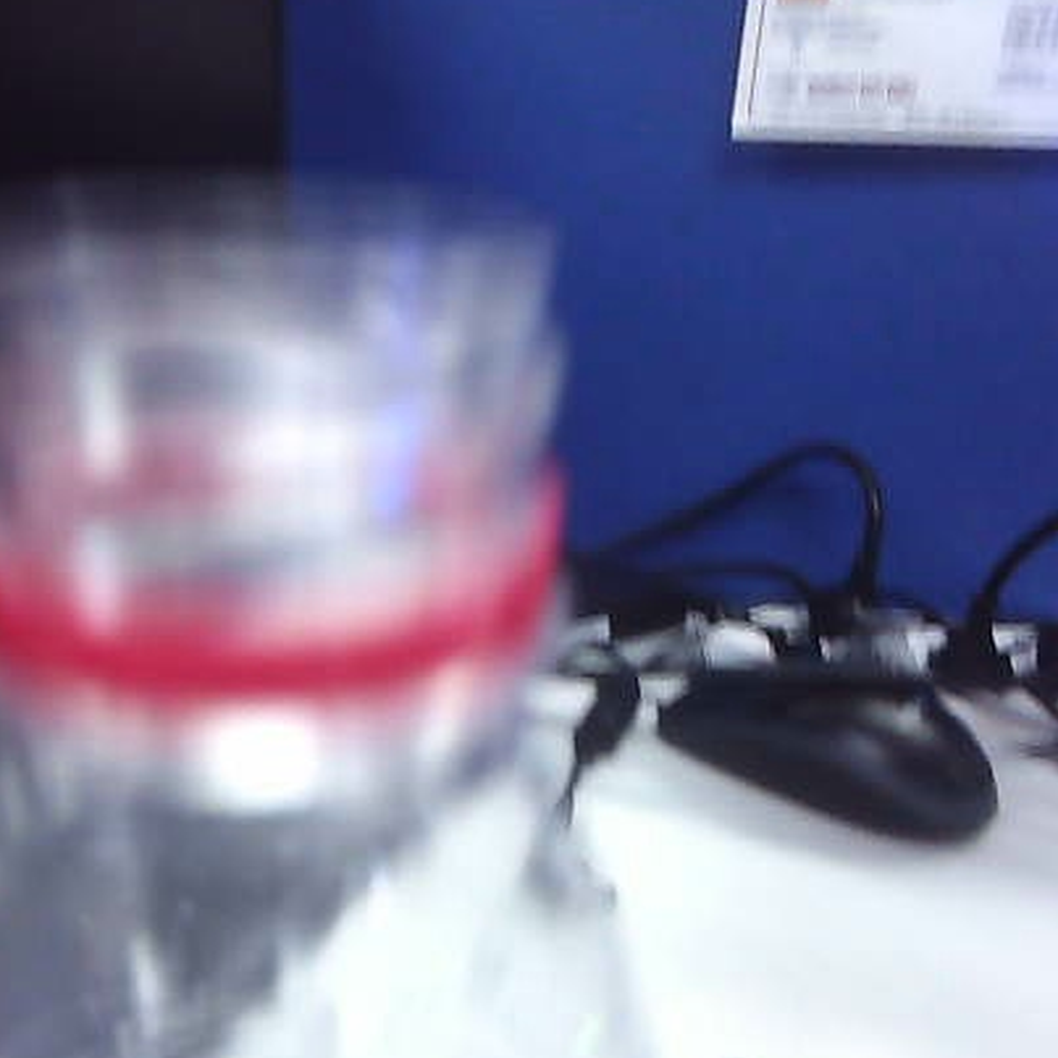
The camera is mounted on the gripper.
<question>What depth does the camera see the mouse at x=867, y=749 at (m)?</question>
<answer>about 0.372m</answer>
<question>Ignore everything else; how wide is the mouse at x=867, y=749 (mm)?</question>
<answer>about 47mm</answer>
